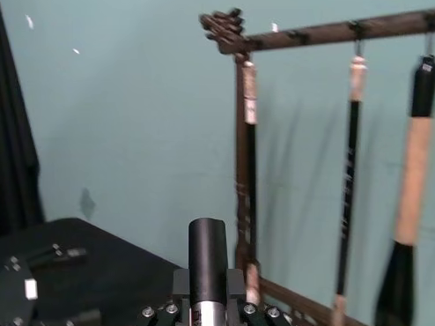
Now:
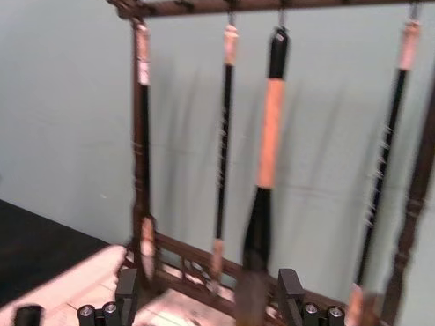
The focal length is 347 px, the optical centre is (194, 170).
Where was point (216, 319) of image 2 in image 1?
out of view
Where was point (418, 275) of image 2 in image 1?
out of view
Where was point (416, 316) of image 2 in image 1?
out of view
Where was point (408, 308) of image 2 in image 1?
out of view
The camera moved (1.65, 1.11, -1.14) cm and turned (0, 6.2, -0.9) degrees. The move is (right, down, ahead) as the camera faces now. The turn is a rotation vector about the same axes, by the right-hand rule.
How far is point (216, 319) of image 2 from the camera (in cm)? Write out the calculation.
Same point in image 1: out of view, so can't triangulate
Depth ≈ 42.8 cm
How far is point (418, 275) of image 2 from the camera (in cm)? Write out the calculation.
Same point in image 1: out of view, so can't triangulate
Depth ≈ 34.7 cm
